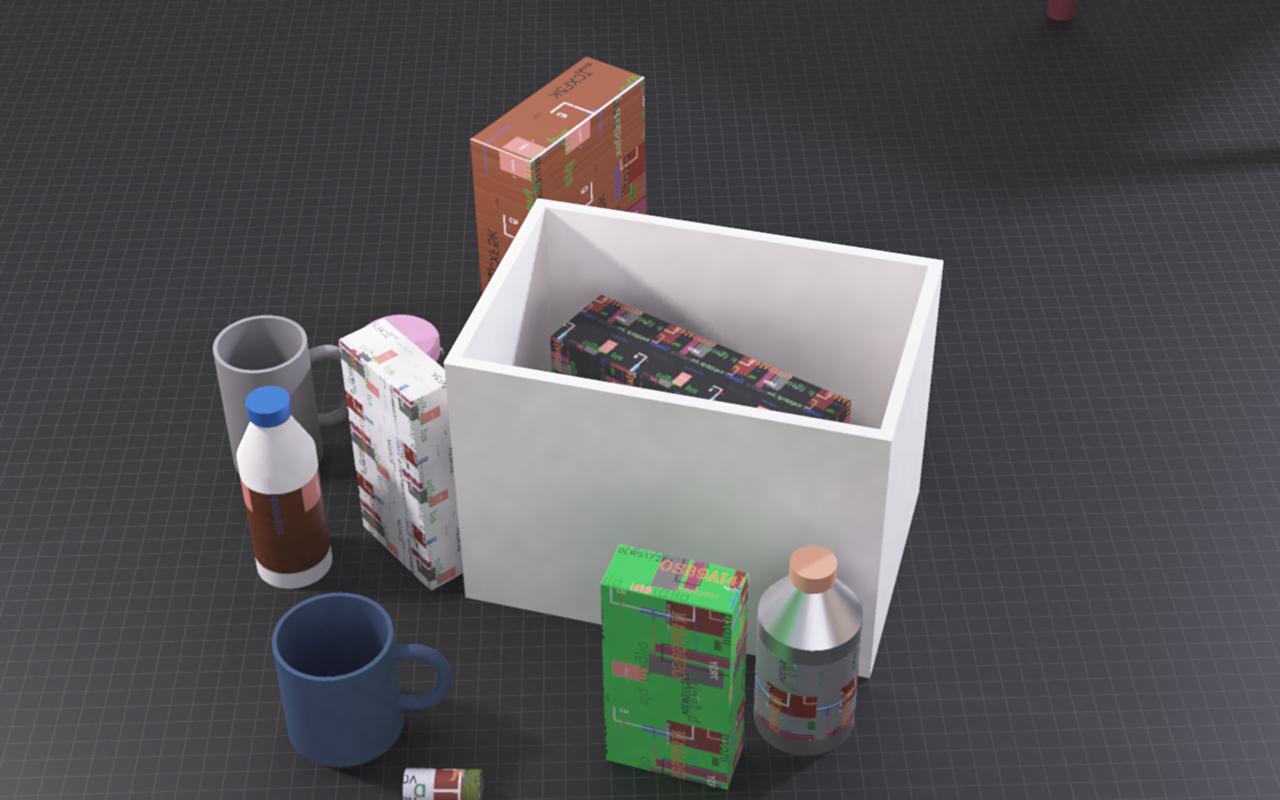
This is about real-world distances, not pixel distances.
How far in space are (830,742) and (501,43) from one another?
99.0cm

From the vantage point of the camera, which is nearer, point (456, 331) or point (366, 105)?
point (456, 331)

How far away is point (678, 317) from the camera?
59.18 inches

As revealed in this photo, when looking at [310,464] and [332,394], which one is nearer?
[310,464]

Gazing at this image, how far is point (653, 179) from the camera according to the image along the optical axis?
6.215 ft

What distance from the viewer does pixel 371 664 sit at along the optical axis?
4.293 ft

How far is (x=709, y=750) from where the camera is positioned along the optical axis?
1.314m

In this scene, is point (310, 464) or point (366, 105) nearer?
point (310, 464)

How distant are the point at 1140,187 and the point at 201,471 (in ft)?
2.949

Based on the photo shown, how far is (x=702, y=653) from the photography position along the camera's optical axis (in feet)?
4.126

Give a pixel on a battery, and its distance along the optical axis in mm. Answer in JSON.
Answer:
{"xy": [443, 784], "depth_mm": 1309}

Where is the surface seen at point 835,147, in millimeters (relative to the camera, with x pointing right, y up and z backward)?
(188, 242, -1933)

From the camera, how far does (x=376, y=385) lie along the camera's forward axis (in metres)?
1.398

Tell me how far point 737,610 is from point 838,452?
12.5cm

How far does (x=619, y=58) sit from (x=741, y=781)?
0.949 meters

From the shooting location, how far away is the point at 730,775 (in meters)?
1.335

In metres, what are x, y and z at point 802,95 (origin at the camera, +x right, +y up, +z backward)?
(0.162, 0.304, -2.007)

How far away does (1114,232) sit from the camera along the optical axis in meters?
1.820
